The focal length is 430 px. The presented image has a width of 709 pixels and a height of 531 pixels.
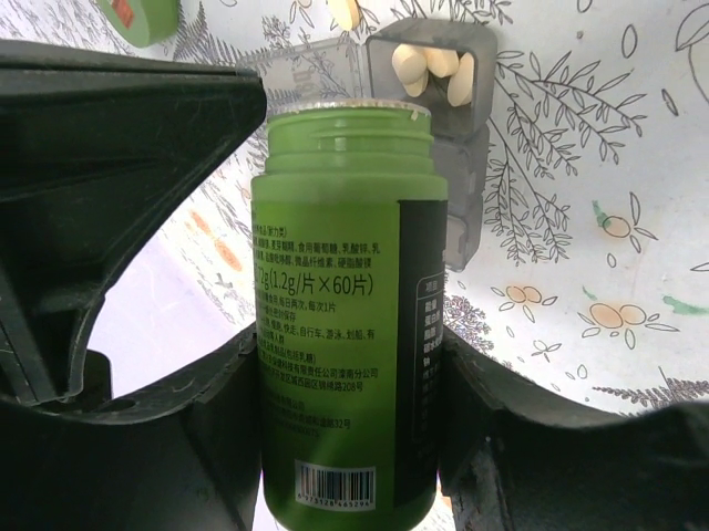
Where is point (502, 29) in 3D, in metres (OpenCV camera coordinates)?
(0.043, -0.070, 0.125)

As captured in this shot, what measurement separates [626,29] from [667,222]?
58 mm

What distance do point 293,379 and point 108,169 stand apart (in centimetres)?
7.9

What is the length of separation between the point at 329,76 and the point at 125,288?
0.477 metres

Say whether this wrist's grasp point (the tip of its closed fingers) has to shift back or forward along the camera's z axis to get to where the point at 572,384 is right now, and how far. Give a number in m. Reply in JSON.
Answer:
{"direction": "forward", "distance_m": 0.057}

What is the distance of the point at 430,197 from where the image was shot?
94mm

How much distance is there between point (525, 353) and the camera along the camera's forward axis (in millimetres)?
214

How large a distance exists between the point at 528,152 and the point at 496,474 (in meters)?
0.109

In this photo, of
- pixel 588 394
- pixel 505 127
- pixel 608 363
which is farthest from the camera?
pixel 588 394

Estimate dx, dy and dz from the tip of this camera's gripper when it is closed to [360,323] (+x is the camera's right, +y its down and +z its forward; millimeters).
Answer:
(3, -8, -58)

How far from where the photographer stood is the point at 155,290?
569 mm

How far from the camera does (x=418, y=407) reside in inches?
3.95

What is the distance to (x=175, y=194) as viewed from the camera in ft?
0.442

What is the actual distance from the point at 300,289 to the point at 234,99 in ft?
0.231

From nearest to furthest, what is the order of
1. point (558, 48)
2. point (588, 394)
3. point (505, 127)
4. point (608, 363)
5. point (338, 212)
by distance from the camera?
1. point (338, 212)
2. point (558, 48)
3. point (505, 127)
4. point (608, 363)
5. point (588, 394)

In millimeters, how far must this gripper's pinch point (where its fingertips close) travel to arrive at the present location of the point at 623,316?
104

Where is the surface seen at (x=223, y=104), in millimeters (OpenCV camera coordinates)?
(-39, -49, 127)

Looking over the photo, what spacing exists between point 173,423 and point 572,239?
14.4cm

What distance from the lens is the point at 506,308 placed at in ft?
0.664

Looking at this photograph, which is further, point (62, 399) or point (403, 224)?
point (62, 399)

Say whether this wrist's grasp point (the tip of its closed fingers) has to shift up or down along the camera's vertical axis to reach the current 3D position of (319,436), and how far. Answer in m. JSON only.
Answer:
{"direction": "down", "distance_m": 0.018}

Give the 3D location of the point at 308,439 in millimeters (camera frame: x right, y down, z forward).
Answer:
(-11, 38, 97)

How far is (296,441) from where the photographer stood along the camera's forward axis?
9.9cm

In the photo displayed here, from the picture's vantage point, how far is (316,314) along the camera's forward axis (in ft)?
0.302

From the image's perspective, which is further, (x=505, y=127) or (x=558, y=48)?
(x=505, y=127)

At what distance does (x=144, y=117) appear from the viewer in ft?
0.380

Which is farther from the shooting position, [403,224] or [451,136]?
[451,136]
